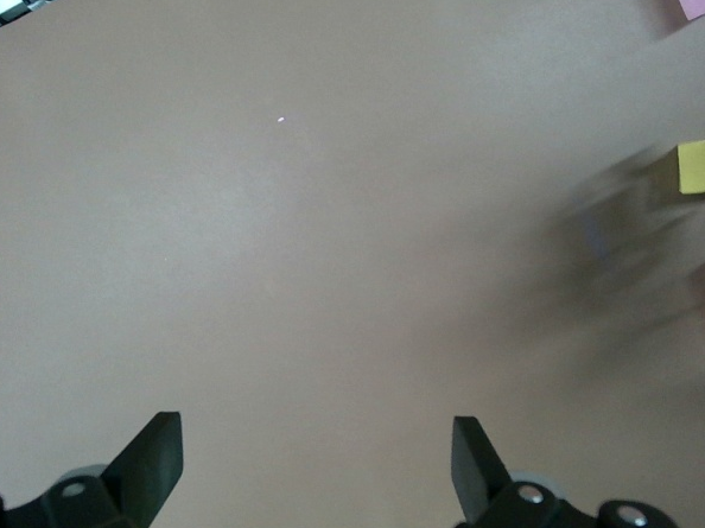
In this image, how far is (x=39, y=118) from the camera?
1.874ft

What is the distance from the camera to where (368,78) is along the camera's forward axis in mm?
556

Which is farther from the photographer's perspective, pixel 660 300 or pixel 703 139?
pixel 660 300

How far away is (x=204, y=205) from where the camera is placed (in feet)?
1.928

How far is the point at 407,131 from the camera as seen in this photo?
1.859 ft

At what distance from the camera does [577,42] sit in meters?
0.544

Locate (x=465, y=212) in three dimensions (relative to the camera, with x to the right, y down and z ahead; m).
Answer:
(0.143, -0.065, 0.584)

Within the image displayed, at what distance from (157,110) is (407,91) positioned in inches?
12.23

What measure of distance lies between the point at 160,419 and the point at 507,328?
1.772ft

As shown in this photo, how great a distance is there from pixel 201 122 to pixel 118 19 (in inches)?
6.07

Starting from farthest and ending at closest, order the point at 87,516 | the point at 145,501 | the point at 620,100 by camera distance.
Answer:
1. the point at 620,100
2. the point at 145,501
3. the point at 87,516

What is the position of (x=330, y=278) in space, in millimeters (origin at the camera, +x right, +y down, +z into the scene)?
(-29, 19, 602)

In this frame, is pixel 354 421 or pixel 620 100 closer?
pixel 620 100

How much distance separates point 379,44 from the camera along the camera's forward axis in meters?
0.549

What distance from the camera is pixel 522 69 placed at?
551mm

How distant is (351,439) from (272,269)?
263 millimetres

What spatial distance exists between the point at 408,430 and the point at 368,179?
1.139ft

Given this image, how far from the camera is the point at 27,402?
2.105 feet

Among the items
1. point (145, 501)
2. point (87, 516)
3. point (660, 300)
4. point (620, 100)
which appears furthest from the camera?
point (660, 300)

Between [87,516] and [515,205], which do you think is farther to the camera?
[515,205]

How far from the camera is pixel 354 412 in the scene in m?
0.636

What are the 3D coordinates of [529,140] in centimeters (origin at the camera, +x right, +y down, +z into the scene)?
(21.8, -15.2, 56.6)

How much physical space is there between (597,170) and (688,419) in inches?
14.52
